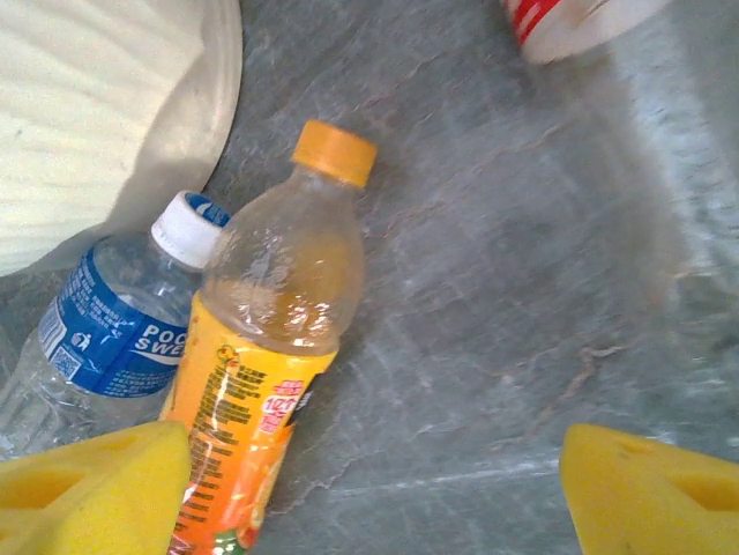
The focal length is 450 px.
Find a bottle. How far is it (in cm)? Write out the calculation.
Pixel: (275, 303)
Edge pixels: (192, 314), (324, 371)
Apparent size = sqrt((324 - 192)^2 + (371 - 314)^2) = 144 px
Real size ≈ 5.5 cm
Distance = focal length * real size / apparent size = 450 * 5.5 / 144 = 17.2 cm
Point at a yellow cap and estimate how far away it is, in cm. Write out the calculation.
Pixel: (327, 149)
Edge pixels: (300, 138), (371, 166)
Apparent size = sqrt((371 - 300)^2 + (166 - 138)^2) = 76 px
Real size ≈ 2.8 cm
Distance = focal length * real size / apparent size = 450 * 2.8 / 76 = 16.6 cm
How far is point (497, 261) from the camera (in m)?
0.192
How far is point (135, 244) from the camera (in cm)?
20.3
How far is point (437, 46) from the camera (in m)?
0.194
